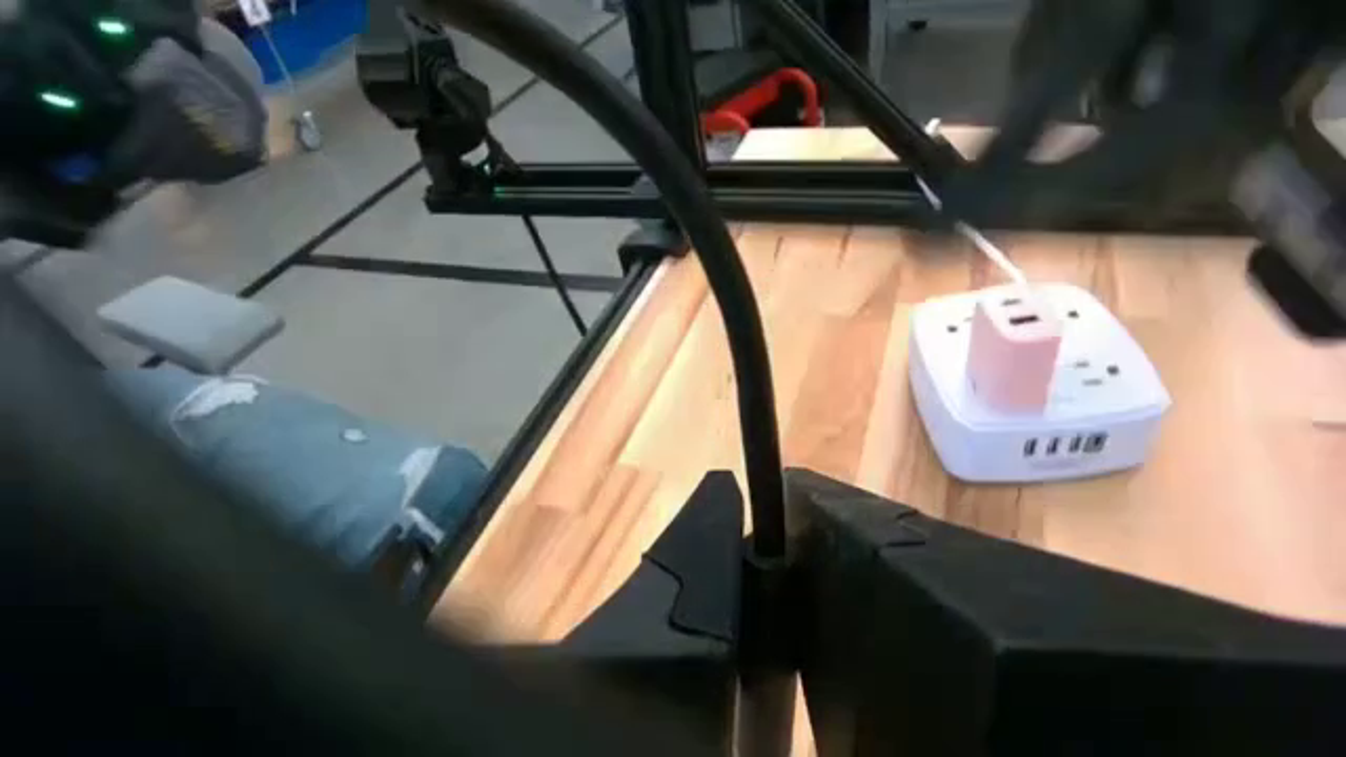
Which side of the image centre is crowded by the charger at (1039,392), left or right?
right
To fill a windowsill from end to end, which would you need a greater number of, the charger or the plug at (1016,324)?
the plug
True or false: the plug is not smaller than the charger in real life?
false
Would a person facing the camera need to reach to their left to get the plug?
yes
